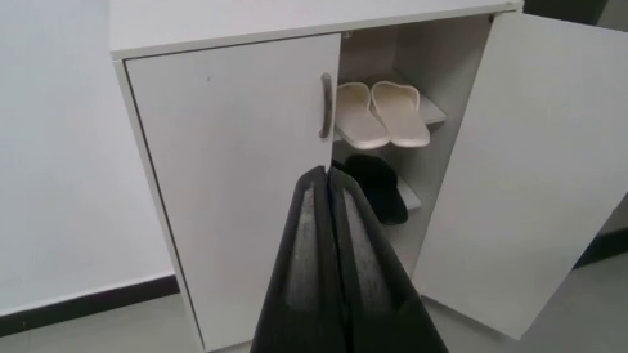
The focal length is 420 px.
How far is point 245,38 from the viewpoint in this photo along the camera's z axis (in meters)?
0.422

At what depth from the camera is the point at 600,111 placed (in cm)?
55.6

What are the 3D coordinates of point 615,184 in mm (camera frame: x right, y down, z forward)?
(415, 12, 599)

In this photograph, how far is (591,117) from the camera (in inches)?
22.25

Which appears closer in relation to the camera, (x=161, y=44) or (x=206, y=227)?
(x=161, y=44)

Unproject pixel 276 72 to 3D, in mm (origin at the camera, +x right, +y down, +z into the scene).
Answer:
(-42, -111, 461)

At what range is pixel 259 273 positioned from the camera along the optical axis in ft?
2.201

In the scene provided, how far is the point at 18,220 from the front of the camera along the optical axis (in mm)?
750

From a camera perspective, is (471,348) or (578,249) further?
(471,348)

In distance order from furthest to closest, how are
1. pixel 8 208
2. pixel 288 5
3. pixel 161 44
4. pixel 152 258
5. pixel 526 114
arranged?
pixel 152 258 > pixel 8 208 > pixel 526 114 > pixel 288 5 > pixel 161 44

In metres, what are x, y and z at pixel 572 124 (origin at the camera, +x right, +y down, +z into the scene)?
(0.340, -0.068, 0.578)

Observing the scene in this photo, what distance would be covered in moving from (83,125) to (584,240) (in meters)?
0.822

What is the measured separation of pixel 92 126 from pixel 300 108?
0.405 meters

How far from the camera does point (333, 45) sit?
0.469m

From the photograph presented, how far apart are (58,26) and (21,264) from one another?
0.506 metres

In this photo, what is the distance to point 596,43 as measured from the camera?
51.7cm

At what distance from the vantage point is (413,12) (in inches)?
18.86

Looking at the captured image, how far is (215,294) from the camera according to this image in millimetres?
660

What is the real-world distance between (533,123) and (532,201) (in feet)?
0.443

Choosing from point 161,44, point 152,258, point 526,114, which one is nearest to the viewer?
point 161,44

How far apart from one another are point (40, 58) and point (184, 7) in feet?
0.966

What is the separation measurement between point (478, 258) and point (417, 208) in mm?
142

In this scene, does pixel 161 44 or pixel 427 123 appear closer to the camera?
pixel 161 44
